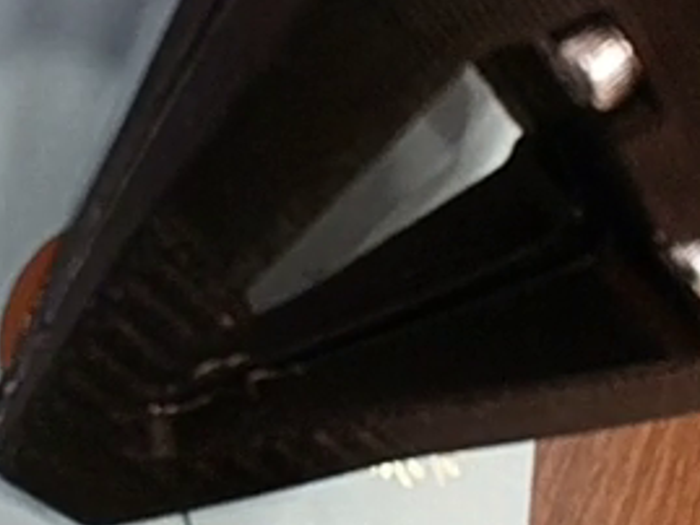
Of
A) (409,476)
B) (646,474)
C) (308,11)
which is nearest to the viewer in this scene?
(308,11)

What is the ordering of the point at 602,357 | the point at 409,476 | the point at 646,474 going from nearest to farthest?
1. the point at 602,357
2. the point at 409,476
3. the point at 646,474

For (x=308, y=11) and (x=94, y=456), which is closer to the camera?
(x=308, y=11)

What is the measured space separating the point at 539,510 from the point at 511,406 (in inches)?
2.16

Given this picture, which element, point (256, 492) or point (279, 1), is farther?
point (256, 492)

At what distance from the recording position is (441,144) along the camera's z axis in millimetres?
124

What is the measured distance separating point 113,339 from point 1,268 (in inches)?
1.13

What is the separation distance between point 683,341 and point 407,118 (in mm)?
35

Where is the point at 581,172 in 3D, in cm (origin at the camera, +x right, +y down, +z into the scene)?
(2.2, -0.8, 8.1)

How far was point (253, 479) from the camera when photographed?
8.0 centimetres

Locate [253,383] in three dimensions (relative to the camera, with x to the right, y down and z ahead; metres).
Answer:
(-0.009, 0.011, 0.081)

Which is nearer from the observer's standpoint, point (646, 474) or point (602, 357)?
point (602, 357)

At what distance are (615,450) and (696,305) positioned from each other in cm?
7.2

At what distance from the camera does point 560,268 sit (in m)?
0.083

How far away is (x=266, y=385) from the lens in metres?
0.081

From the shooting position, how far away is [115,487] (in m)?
0.079

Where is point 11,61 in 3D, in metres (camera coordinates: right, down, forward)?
(-0.038, -0.022, 0.092)

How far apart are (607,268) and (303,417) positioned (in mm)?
31

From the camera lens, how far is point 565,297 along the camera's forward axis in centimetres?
8.0

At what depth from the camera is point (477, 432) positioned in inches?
3.03

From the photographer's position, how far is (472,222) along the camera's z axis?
0.296 feet

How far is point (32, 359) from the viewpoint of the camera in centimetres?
7.2

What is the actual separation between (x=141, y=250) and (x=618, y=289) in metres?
0.043
